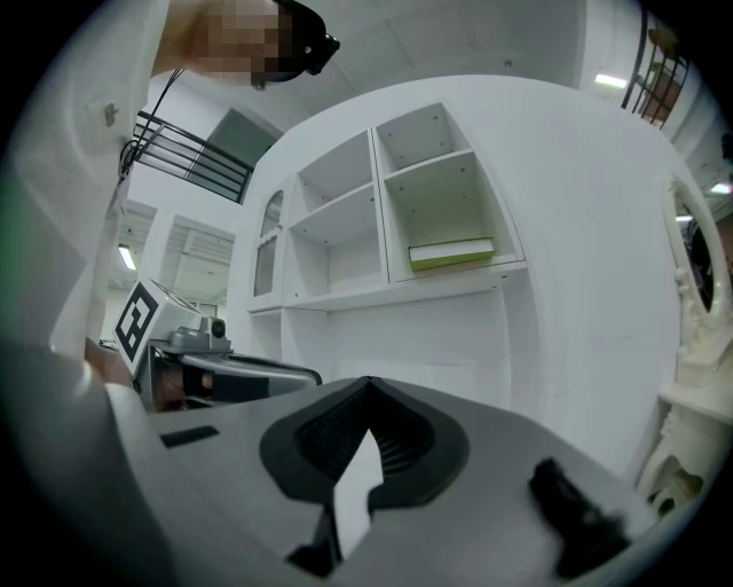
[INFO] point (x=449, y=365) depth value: 0.513 m
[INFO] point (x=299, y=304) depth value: 0.570 m
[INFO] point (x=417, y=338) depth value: 0.580 m
